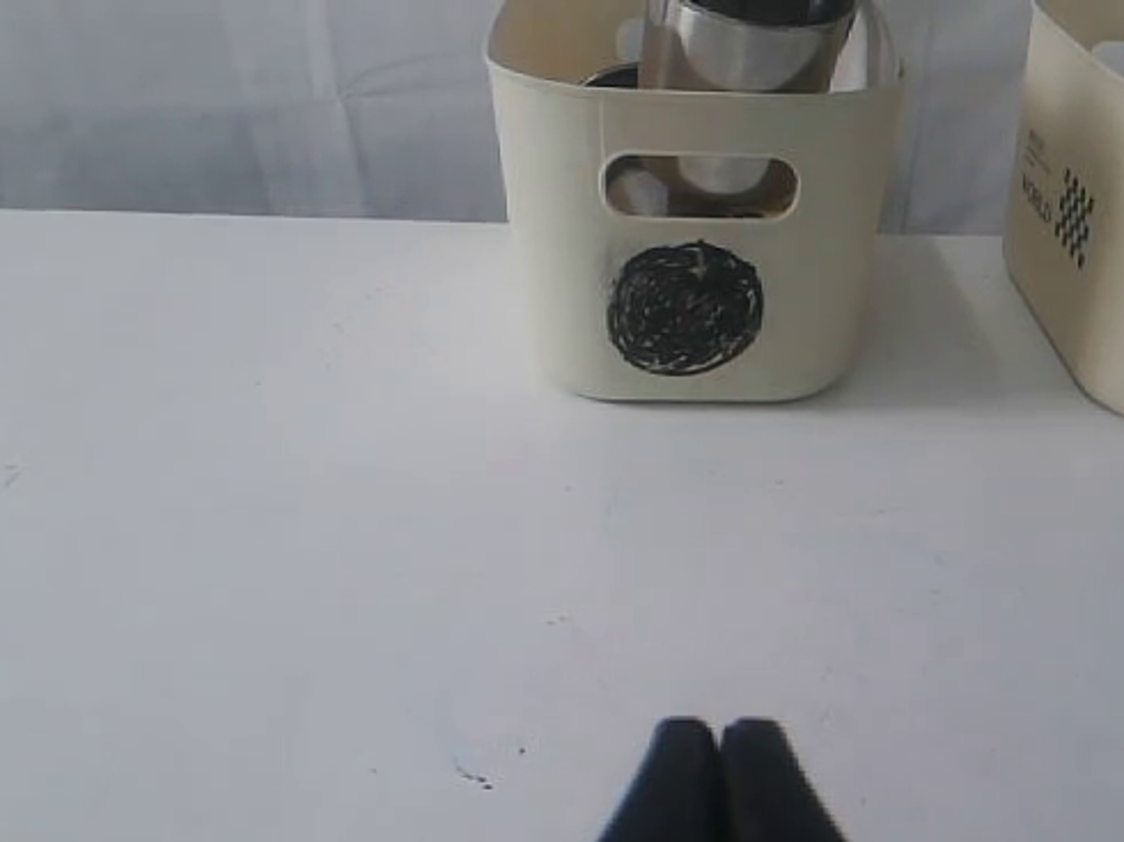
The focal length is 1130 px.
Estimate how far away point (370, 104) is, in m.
0.73
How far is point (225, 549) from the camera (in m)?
0.42
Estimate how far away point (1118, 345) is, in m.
0.51
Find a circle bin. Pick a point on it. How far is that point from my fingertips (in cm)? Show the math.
Where the fingertips would meet: at (717, 801), depth ≈ 12.0 cm
Circle bin: at (652, 303), depth ≈ 48.1 cm
Ahead = object depth − fingertip depth = 48.1 − 12.0 = 36.1 cm
Right of the fingertips ≈ -2.3 cm
Down from the fingertips ≈ -11.6 cm
Distance = √(ahead² + right² + down²) = √(36.1² + (-2.3)² + (-11.6)²) = 38.0 cm
